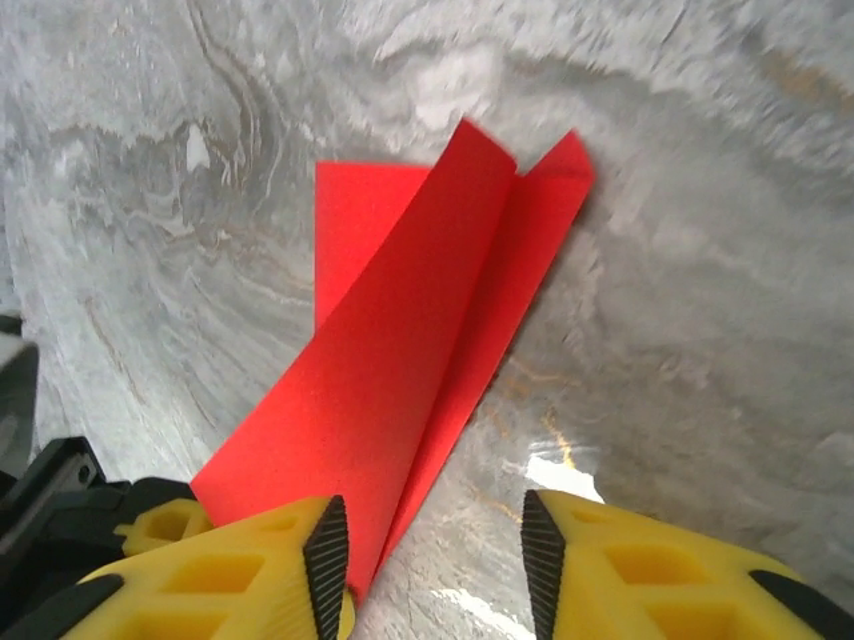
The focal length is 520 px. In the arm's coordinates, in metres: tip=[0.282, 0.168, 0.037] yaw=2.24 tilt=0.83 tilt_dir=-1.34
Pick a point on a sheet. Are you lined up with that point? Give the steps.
Sheet: at (402, 372)
Going straight down, the gripper lands at: (520, 473)
Offset right in the image: about -0.018 m
Offset up in the image: about 0.023 m
Image right, in the arm's axes = (cos(yaw), sin(yaw)) = (cos(2.24), sin(2.24)) = (-0.620, 0.784)
Image up, in the arm's axes = (-sin(yaw), cos(yaw)) = (-0.784, -0.620)
Move = offset right * image right + offset up * image up = -0.018 * (-0.620, 0.784) + 0.023 * (-0.784, -0.620) = (-0.007, -0.028) m
New position = tip + move = (0.282, 0.168) + (-0.007, -0.028) = (0.275, 0.140) m
Distance to move = sqrt((-0.007)^2 + (-0.028)^2) = 0.029 m
Lined up (within 0.02 m)? 0.029 >= 0.02, so no
